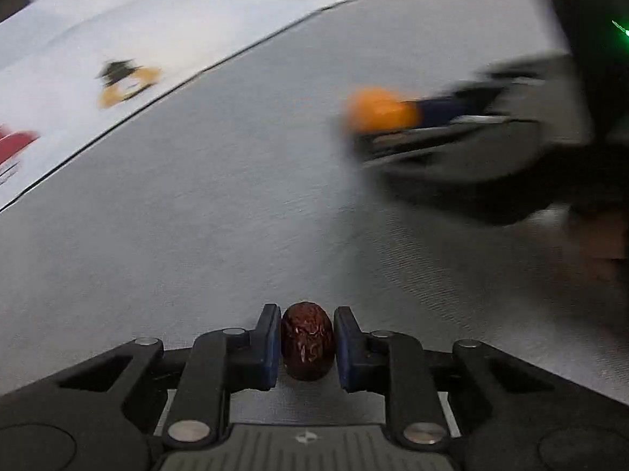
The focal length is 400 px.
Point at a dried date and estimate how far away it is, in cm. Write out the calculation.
Position in the image: (308, 347)
Endpoints: (308, 301), (308, 381)
Span in pixels = 381 - 301 = 80 px
True span ≈ 2.8 cm
Depth = focal length · true span / span in pixels = 400 · 2.8 / 80 = 14.0 cm
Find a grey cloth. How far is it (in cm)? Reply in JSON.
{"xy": [225, 225], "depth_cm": 21.2}
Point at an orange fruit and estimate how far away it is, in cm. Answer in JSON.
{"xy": [377, 110], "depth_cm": 21.7}
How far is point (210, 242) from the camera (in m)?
0.206
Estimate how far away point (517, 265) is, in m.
0.176
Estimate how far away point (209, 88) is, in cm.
30.2
